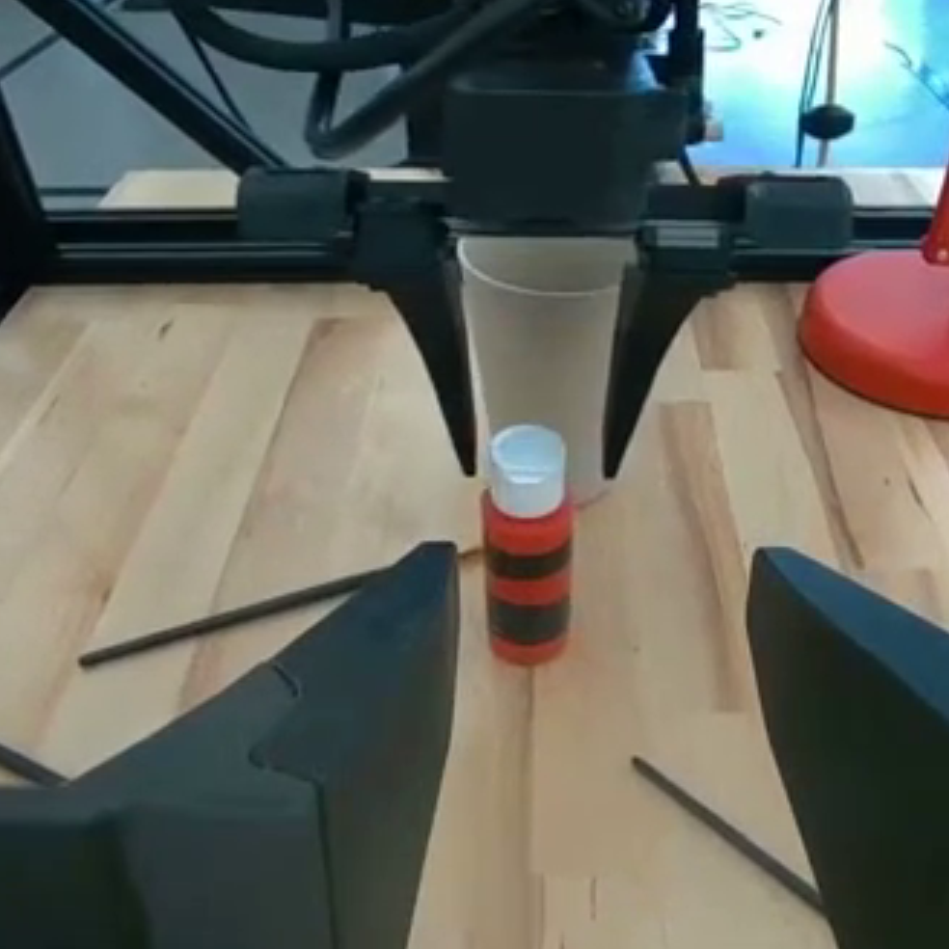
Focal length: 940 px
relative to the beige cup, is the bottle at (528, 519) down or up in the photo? Down
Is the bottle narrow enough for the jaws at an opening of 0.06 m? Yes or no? Yes
